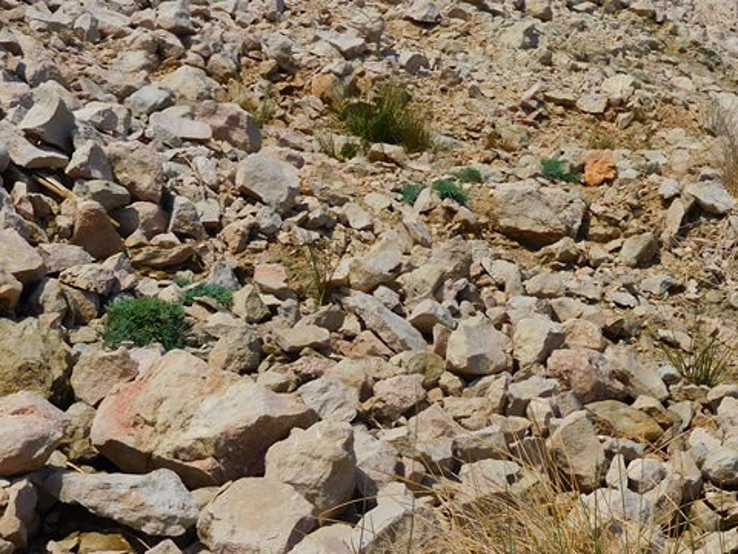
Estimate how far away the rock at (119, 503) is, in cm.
320.0
